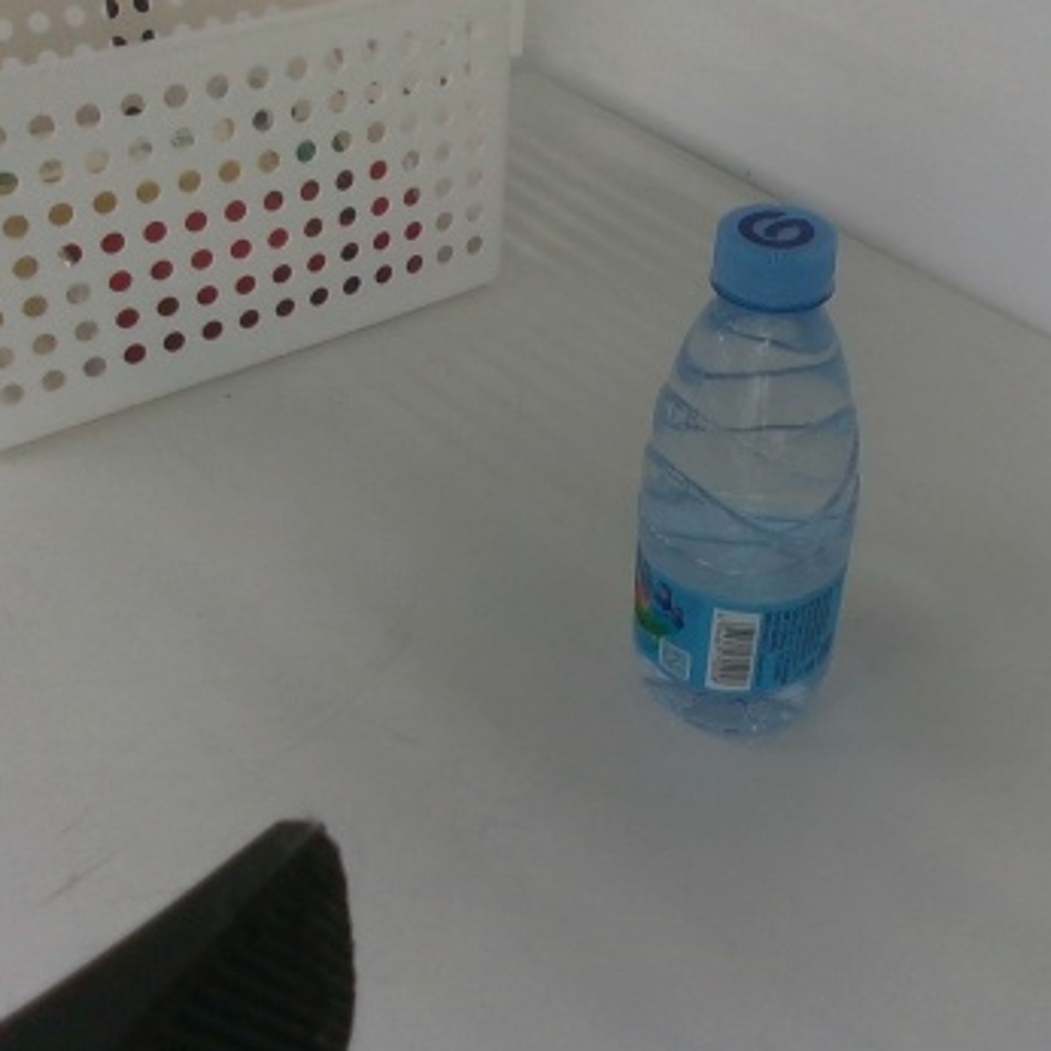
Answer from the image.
A string stretched from the bottle seen at (x=748, y=484) to the dustbin seen at (x=177, y=211) would measure 0.263 meters.
A grasp on the bottle requires a jaw opening of about 0.062 meters.
